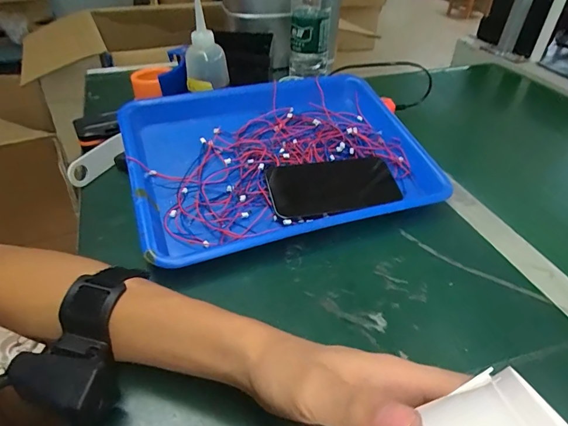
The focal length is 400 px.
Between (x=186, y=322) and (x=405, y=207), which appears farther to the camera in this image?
(x=405, y=207)

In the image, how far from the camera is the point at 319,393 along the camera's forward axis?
0.591 feet

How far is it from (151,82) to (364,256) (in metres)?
0.41

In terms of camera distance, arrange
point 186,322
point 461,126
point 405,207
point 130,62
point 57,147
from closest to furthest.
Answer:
point 186,322 < point 405,207 < point 57,147 < point 130,62 < point 461,126

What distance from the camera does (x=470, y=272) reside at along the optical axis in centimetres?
37.6

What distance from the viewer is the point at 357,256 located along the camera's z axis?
0.38 m

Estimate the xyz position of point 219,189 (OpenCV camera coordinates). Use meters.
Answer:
(-0.071, -0.026, 0.433)

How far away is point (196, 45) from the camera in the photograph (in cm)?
53.5

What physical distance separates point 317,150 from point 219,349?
29.6 centimetres

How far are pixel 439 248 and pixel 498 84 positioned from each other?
26.67 inches

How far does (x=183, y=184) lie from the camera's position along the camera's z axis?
435 mm

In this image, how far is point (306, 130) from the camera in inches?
19.70

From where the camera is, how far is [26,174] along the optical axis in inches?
27.94

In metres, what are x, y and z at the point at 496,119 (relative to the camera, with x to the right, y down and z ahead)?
(0.492, -0.216, 0.920)

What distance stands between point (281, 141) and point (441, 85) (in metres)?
0.62

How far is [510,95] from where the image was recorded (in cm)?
89.4

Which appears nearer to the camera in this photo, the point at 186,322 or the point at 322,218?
the point at 186,322

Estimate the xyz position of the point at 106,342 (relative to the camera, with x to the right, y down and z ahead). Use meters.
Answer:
(-0.120, 0.087, 0.268)

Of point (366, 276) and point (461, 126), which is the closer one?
point (366, 276)

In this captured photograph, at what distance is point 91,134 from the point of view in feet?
1.74

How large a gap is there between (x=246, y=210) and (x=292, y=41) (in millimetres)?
362

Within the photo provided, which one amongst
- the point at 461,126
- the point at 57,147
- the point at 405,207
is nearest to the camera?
the point at 405,207

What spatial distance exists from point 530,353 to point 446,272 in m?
0.09
